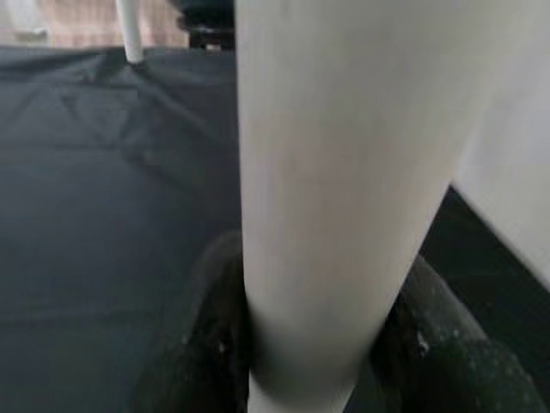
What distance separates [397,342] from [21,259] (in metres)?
0.277

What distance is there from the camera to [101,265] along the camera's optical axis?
0.254m

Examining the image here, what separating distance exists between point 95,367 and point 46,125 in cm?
31.1

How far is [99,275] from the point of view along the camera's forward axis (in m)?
0.247

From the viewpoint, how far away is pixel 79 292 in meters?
0.235

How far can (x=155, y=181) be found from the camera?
335 millimetres

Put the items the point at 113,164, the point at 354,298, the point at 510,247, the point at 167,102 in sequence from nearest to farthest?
the point at 354,298, the point at 510,247, the point at 113,164, the point at 167,102

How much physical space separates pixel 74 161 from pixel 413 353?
0.372m

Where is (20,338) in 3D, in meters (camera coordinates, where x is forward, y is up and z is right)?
(0.208, -0.080, -0.151)

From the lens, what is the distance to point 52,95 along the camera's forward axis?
45.3 cm

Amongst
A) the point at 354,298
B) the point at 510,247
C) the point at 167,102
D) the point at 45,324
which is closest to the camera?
the point at 354,298

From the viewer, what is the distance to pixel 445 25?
41 mm

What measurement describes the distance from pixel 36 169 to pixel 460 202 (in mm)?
405

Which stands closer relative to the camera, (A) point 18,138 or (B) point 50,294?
(B) point 50,294

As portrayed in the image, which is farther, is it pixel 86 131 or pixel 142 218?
pixel 86 131

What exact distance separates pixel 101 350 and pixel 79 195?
0.157m

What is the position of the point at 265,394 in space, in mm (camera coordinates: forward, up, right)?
(79, -43, -2)

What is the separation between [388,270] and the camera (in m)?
0.056

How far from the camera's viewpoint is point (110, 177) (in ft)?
1.097

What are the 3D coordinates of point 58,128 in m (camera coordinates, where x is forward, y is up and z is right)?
(0.394, 0.084, -0.244)

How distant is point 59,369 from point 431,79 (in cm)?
23.4

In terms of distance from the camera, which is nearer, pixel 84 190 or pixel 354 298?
pixel 354 298

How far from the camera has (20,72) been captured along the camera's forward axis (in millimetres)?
496
